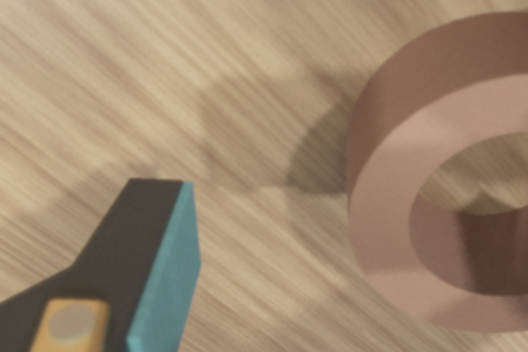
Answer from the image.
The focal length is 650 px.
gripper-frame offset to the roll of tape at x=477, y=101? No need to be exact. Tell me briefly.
0 inches right, 1 inch up and 0 inches back, relative to the hand.
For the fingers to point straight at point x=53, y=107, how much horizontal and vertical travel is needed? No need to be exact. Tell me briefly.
Jog 2 inches left and 0 inches up.
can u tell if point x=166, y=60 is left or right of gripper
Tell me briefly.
Point x=166, y=60? left.
